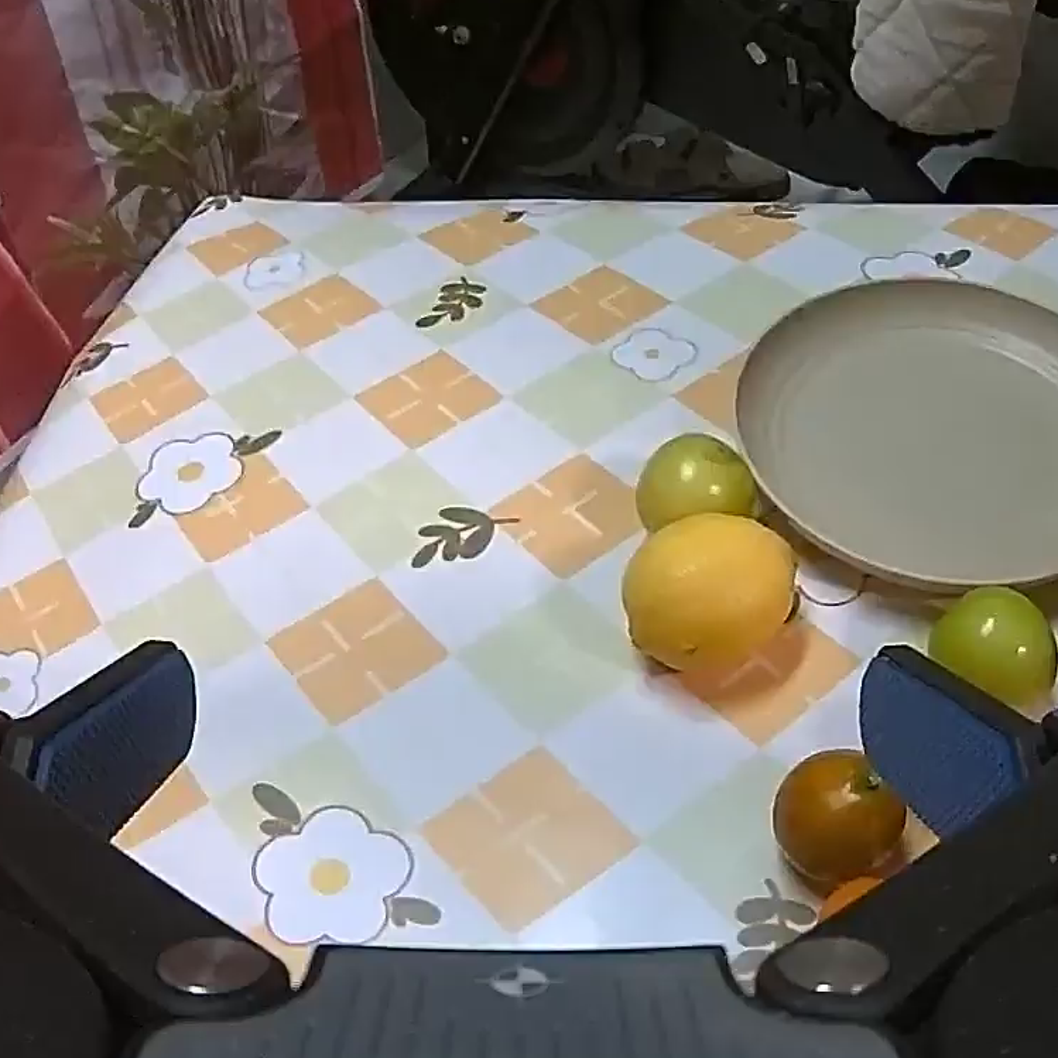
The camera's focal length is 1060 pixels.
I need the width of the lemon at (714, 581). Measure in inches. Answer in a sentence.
The span of the lemon at (714, 581) from edge to edge is 2.5 inches.
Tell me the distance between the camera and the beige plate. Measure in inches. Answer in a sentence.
In this image, the depth of the beige plate is roughly 18.0 inches.
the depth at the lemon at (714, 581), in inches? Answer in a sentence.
The lemon at (714, 581) appears at a camera distance of 14.3 inches.
